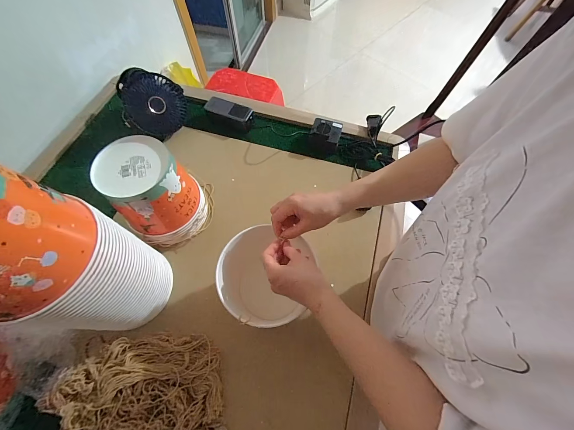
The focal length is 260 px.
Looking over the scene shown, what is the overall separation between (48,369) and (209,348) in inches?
10.54

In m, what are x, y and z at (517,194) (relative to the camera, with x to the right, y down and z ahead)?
(0.195, -0.017, 0.216)

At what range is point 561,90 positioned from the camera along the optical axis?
20.7 cm

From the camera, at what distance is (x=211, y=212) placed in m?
0.60

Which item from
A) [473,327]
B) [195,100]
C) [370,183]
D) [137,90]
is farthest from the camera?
[195,100]

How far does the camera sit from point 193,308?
503 mm

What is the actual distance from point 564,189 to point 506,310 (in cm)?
9.5

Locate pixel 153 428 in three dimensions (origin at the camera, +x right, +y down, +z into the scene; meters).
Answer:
(-0.208, 0.334, 0.399)

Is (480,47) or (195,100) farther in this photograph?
(480,47)

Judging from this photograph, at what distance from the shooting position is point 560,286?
0.535 ft

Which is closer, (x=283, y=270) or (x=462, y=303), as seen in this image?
(x=462, y=303)

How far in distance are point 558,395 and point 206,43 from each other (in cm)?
247.4

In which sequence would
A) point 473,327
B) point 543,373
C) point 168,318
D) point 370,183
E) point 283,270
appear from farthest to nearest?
point 168,318 → point 370,183 → point 283,270 → point 473,327 → point 543,373

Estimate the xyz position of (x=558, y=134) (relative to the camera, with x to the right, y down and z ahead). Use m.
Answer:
(0.208, -0.061, 0.196)

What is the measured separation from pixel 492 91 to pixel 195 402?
2.025 ft

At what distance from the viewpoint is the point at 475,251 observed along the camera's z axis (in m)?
0.23

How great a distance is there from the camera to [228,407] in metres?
0.43

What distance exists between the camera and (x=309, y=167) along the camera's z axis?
66.4 cm

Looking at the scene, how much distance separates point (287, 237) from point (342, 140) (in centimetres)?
39.0

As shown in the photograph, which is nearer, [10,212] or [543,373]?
[543,373]

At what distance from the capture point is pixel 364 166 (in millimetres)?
677

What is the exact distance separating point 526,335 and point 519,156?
149mm

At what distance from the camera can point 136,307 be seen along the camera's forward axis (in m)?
0.44
